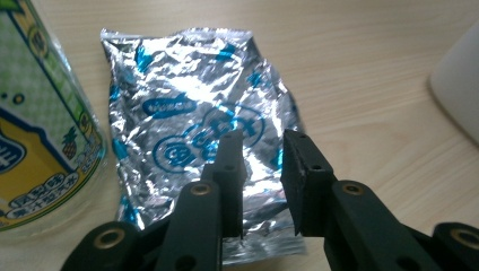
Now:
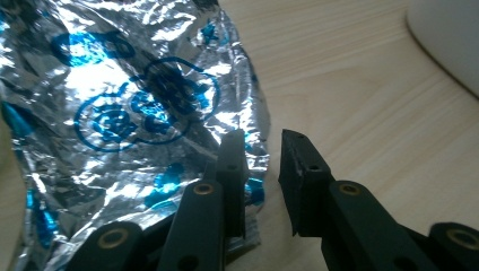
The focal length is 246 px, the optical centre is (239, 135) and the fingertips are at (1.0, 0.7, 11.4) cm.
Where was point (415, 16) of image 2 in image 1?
[438, 79]
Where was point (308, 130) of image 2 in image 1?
[349, 174]
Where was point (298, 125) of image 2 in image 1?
[340, 169]
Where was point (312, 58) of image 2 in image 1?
[349, 110]
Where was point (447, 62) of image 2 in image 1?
[467, 126]
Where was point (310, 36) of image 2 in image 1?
[347, 91]
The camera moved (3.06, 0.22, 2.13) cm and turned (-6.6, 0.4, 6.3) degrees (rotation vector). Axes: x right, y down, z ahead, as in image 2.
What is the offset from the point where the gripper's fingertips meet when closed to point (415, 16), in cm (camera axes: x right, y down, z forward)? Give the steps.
Match in image 1: (438, 79)
Lens distortion: small
With the camera's turn undone = (438, 79) rotated by (6.6, -0.4, -6.3) degrees = (434, 26)
Shift in x = 434 − 415 = 19 px
Pixels from centre = 434 − 239 = 195 px
Depth = (focal length × move right − pixels from centre × move ahead) ÷ shift = (246 × 3.06 − 195 × 2.13) ÷ 19 = (752.76 − 415.35) ÷ 19 = 337.41 ÷ 19 = 17.8 cm
Right of the camera = (x − centre x) × depth ÷ focal length = (415 − 239) × 17.8 ÷ 246 = 12.7 cm
Down from the camera = (y − centre y) × depth ÷ focal length = (16 − 135) × 17.8 ÷ 246 = -8.6 cm
From the fingertips = (right, down, depth) − fingertips = (12.7, -8.6, 17.8) − (1.0, 0.7, 11.4) = (11.7, -9.3, 6.4) cm
Would the fingertips close on that exact spot? no
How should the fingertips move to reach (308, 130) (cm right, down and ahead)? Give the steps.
Match in image 1: (349, 174)
Lens distortion: small
With the camera's turn undone = (349, 174) rotated by (6.6, -0.4, -6.3) degrees = (348, 133)
Shift in x = 348 − 308 = 40 px
Pixels from centre = 348 − 239 = 109 px
Depth = (focal length × move right − pixels from centre × move ahead) ÷ shift = (246 × 3.06 − 109 × 2.13) ÷ 40 = (752.76 − 232.17) ÷ 40 = 520.59 ÷ 40 = 13.0 cm
Right of the camera = (x − centre x) × depth ÷ focal length = (308 − 239) × 13.0 ÷ 246 = 3.6 cm
Down from the camera = (y − centre y) × depth ÷ focal length = (130 − 135) × 13.0 ÷ 246 = -0.3 cm
From the fingertips = (right, down, depth) − fingertips = (3.6, -0.3, 13.0) − (1.0, 0.7, 11.4) = (2.6, -1.0, 1.6) cm
Would the fingertips close on that exact spot? no
